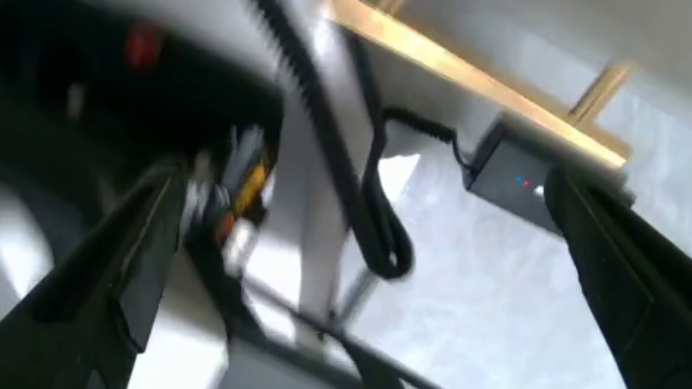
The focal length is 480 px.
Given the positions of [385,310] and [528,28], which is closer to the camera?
[528,28]

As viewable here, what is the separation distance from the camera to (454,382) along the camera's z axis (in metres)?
0.890

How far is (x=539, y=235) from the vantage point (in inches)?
28.16

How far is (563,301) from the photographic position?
30.21 inches

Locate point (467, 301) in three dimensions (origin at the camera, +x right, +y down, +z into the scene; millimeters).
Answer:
(202, 178, 791)

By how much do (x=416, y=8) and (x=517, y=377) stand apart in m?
0.655

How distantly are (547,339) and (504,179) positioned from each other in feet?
1.091

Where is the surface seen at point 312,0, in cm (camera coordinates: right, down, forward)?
(-2.7, -15.7, 38.1)

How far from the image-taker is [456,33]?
0.605 meters

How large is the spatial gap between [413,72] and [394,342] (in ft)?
1.612

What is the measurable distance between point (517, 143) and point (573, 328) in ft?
1.222

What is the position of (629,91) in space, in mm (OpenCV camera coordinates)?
(367, -133, 616)

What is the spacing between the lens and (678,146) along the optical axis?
64.0 centimetres

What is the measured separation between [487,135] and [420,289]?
0.288m

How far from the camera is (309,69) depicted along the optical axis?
0.397 m

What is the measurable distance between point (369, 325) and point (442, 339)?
0.430 ft

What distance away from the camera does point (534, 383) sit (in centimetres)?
85.2

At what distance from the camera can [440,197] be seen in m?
0.709

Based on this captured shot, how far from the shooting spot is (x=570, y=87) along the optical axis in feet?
2.015
